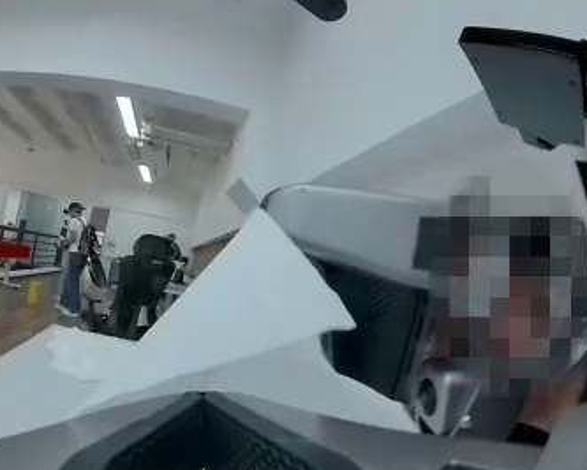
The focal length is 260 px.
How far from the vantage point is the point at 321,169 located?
1.110 metres

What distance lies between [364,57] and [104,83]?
1.611 metres

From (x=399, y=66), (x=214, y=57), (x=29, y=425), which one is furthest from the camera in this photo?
(x=214, y=57)

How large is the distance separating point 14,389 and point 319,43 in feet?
6.059

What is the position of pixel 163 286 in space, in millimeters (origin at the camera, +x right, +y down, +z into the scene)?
(-992, 393, 1853)

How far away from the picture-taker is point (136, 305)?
65.12 inches

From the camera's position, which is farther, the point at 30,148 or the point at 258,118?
the point at 30,148

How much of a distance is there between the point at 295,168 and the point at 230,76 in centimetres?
94.7

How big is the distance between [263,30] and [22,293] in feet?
15.121

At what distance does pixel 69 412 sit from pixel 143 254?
154.6 centimetres

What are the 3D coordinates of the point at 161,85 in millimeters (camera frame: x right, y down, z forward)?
(-801, -1034, 1519)

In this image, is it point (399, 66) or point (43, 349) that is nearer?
point (43, 349)

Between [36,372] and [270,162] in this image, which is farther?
[270,162]

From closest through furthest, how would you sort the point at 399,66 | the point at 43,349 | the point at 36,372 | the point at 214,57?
1. the point at 36,372
2. the point at 43,349
3. the point at 399,66
4. the point at 214,57

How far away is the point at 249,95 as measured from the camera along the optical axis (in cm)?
177.3

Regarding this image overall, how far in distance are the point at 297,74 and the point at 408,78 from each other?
41.83 inches

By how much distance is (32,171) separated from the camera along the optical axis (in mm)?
3798

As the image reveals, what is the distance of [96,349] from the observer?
0.505 metres

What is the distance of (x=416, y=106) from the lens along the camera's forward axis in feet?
2.294

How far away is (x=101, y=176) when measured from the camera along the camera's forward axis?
14.891 feet

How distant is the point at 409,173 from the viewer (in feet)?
3.012

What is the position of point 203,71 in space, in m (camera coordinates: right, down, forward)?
(-0.543, -1.155, 1.646)

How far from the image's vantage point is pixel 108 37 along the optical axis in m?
1.366
